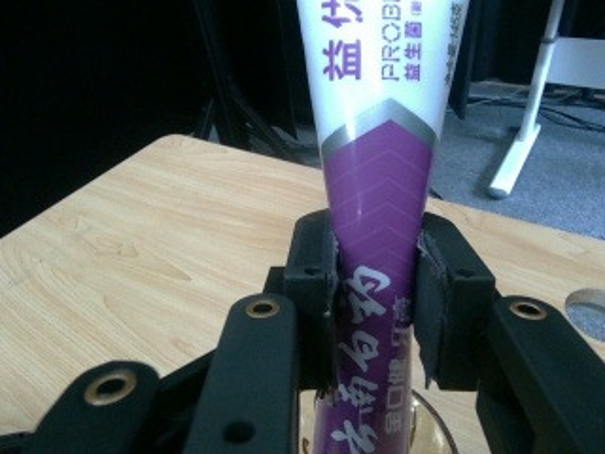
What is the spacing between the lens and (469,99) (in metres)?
1.819

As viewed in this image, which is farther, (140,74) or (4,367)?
(140,74)

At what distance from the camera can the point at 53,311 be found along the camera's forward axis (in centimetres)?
36.7

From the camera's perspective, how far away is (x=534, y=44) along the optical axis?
5.484 feet

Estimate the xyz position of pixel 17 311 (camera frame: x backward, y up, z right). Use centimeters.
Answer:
(-37.2, -7.3, -24.6)

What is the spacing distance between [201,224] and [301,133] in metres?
1.295

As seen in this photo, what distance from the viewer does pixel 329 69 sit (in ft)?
0.257

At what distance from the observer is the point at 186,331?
0.332 m

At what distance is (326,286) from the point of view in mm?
75

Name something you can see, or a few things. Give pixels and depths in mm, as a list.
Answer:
- tube (375, 235): 85 mm

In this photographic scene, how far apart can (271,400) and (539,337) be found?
4.2 centimetres

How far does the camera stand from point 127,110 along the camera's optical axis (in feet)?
3.971

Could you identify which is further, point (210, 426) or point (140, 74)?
point (140, 74)

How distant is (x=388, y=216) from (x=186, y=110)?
4.831 ft

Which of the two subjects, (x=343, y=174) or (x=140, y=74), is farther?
(x=140, y=74)

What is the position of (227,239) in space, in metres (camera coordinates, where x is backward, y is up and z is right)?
(-0.409, -0.012, -0.072)

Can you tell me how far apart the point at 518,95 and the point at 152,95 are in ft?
4.932

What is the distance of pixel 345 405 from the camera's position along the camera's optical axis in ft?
0.307
